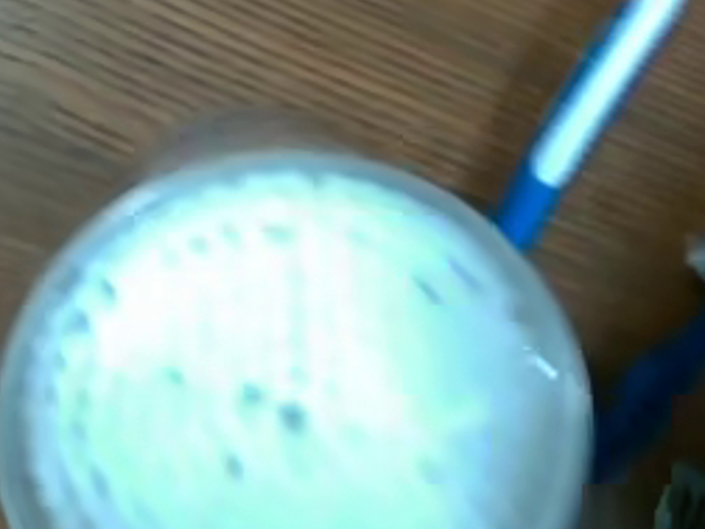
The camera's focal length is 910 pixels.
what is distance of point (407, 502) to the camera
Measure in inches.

Approximately 5.4 in.

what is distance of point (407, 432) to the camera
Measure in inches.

Approximately 5.3 in.

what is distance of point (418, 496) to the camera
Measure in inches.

Approximately 5.4 in.

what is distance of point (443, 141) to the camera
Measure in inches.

Approximately 8.1 in.

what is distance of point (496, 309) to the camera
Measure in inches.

Approximately 5.1 in.

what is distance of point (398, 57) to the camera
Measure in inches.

Approximately 7.8 in.

